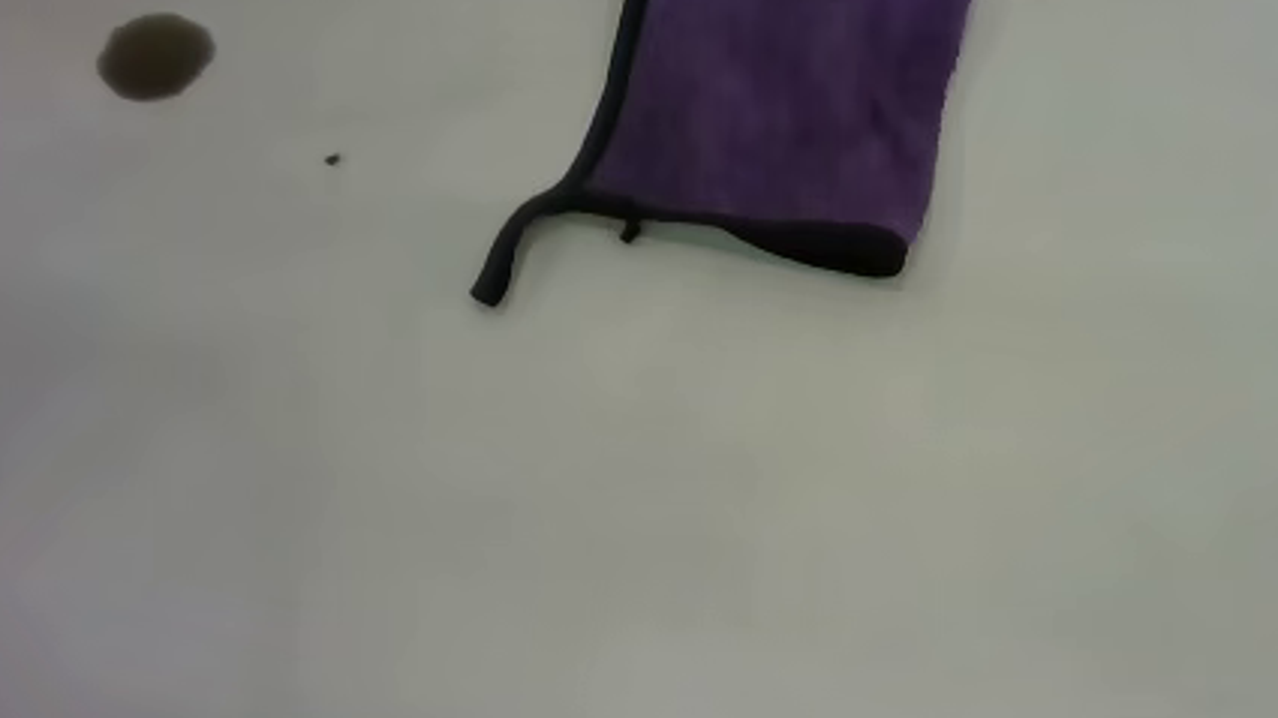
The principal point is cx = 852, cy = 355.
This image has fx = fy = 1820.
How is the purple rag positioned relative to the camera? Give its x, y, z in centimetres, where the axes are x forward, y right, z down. (57.3, -1.9, -8.8)
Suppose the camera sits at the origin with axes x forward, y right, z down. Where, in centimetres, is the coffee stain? (58.7, -22.2, -9.5)
